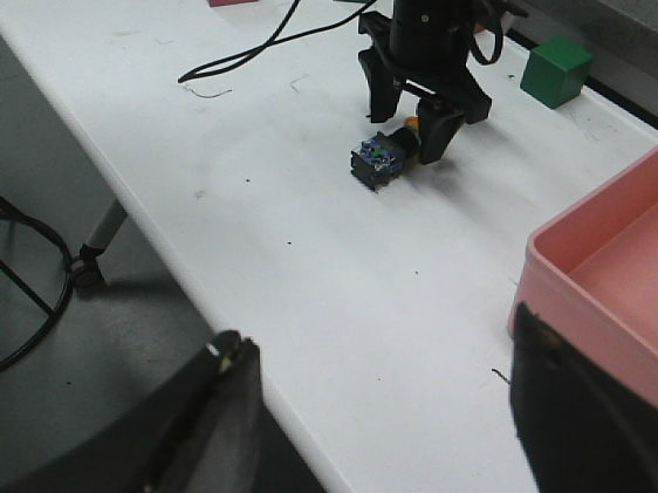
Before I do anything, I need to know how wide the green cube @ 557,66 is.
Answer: Something like 6.4 centimeters.
